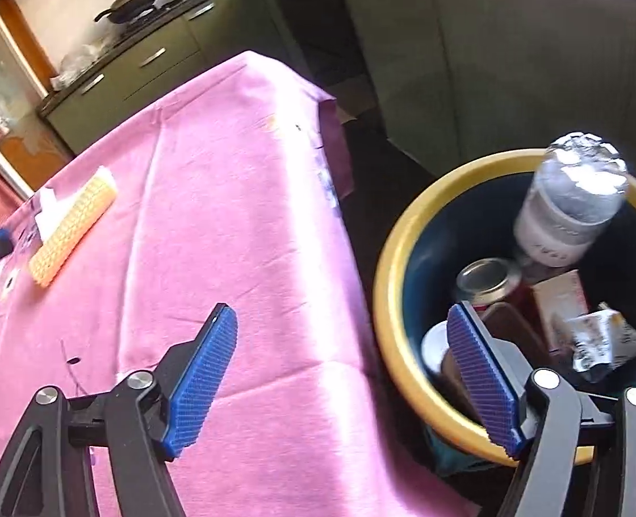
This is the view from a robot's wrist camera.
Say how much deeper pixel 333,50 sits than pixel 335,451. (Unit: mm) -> I'd say 965 millimeters.
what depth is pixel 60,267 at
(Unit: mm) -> The camera is 311 millimeters from pixel 60,267.
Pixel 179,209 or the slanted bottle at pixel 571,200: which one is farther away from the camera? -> It would be pixel 179,209.
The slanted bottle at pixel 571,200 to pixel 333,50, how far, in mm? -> About 1174 millimeters, straight-line.
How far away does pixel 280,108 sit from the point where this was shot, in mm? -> Somewhere near 312 millimeters.
